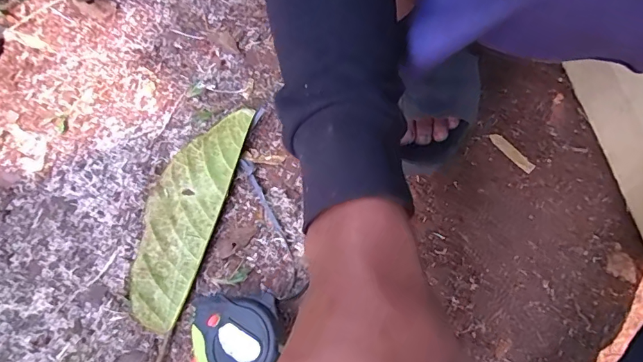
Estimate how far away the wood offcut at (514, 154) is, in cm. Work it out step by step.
Endpoints: (490, 134), (532, 171)
Physical size ≈ 6.3 cm
Size in the image = sqrt((532 - 490)^2 + (171 - 134)^2) = 56 px
Focal length ≈ 430 px
Distance = focal length * physical size / size in the image = 430 * 6.3 / 56 = 48.4 cm
